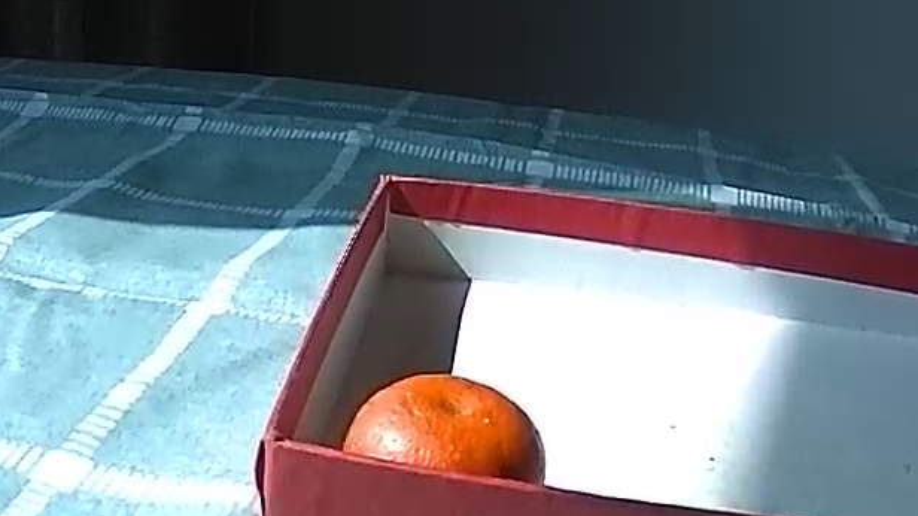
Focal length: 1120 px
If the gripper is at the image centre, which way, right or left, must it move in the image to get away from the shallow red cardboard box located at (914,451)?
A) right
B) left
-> B
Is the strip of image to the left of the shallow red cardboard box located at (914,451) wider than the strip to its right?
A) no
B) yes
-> B
